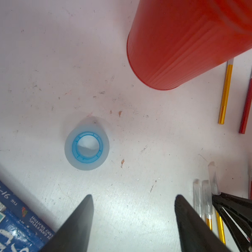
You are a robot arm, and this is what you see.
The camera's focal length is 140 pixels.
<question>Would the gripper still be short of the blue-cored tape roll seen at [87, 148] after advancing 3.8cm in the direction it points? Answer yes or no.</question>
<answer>yes</answer>
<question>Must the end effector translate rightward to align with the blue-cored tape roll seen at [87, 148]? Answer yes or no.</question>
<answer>no</answer>
